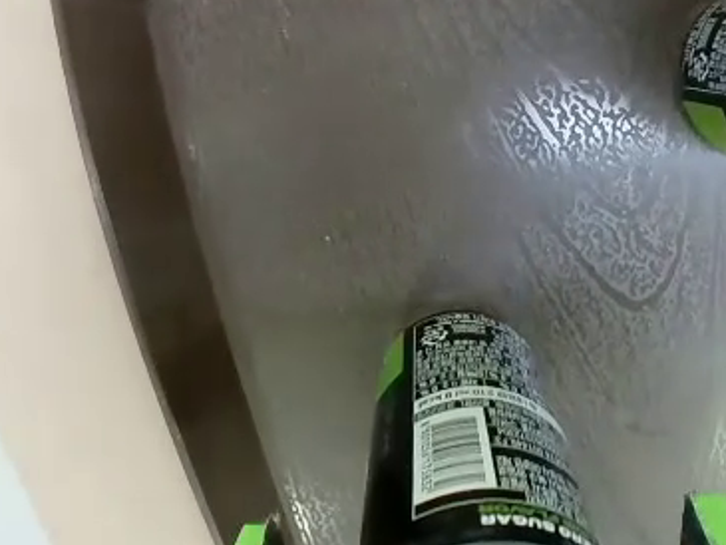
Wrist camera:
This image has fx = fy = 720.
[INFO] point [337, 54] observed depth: 20 cm
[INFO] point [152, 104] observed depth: 21 cm
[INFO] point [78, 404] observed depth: 25 cm
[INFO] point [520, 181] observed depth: 21 cm
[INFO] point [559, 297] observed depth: 22 cm
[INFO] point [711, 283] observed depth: 21 cm
